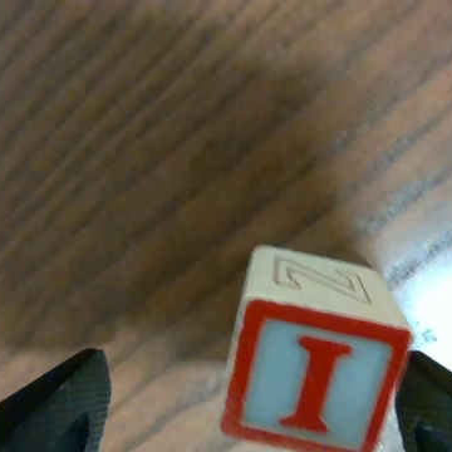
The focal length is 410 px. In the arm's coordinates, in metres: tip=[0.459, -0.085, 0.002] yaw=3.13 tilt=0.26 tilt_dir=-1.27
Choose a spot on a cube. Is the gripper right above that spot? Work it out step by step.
Cube: pixel (323, 330)
Where the gripper would land: (245, 370)
Gap right in the image ~ 0.015 m
Gap up in the image ~ 0.022 m
Image right, in the arm's axes = (cos(yaw), sin(yaw)) = (cos(3.13), sin(3.13)) = (-1.000, 0.012)
Image up, in the arm's axes = (-sin(yaw), cos(yaw)) = (-0.012, -1.000)
Move = gap right * image right + gap up * image up = 0.015 * (-1.000, 0.012) + 0.022 * (-0.012, -1.000) = (-0.015, -0.022) m
New position = tip + move = (0.459, -0.085) + (-0.015, -0.022) = (0.444, -0.107) m
Length of the move = sqrt((-0.015)**2 + (-0.022)**2) = 0.027 m
Lined up (within 0.02 m)? 0.027 >= 0.02, so no
